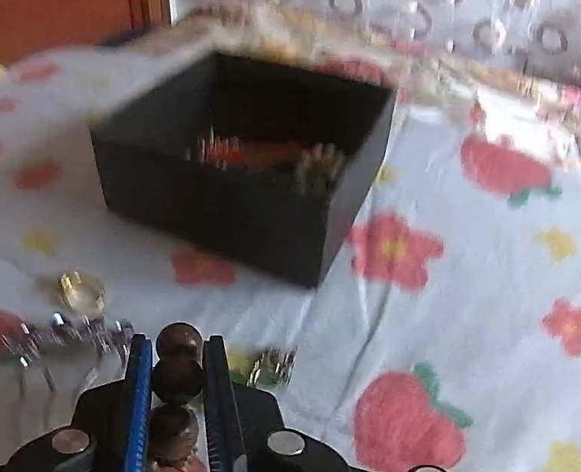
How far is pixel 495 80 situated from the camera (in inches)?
44.95

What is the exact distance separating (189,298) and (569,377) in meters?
0.190

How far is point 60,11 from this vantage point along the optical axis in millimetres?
970

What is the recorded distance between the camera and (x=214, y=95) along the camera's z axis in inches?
12.07

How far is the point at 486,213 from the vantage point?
27.6cm

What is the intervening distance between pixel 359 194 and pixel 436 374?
101 millimetres

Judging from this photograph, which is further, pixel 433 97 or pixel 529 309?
pixel 433 97

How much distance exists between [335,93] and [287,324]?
0.150 m

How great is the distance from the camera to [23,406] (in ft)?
0.522

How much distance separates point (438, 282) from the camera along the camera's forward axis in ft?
0.757

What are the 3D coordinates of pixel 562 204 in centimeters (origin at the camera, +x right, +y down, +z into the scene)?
(19.4, -2.1, 29.0)

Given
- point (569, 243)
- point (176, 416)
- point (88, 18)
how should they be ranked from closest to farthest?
1. point (176, 416)
2. point (569, 243)
3. point (88, 18)

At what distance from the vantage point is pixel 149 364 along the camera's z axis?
11.0cm

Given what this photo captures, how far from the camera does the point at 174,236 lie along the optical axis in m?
0.238

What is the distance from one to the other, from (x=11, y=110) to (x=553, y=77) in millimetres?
2073

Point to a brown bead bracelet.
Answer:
[176,385]

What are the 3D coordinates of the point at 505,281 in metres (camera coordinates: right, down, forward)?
(0.117, 0.024, 0.233)

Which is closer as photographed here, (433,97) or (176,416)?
(176,416)
